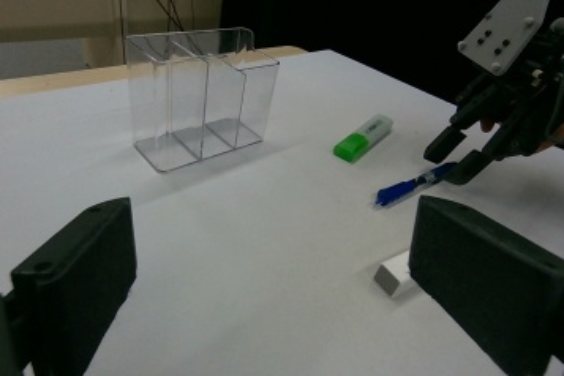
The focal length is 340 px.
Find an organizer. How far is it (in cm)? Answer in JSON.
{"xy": [201, 75], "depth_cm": 27.0}
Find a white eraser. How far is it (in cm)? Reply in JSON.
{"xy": [394, 280], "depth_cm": 22.8}
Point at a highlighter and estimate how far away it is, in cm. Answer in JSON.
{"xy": [351, 147], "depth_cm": 36.7}
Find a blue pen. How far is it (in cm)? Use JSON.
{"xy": [394, 193], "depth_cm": 31.9}
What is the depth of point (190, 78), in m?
0.266
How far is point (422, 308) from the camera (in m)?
0.233
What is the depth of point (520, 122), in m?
0.290
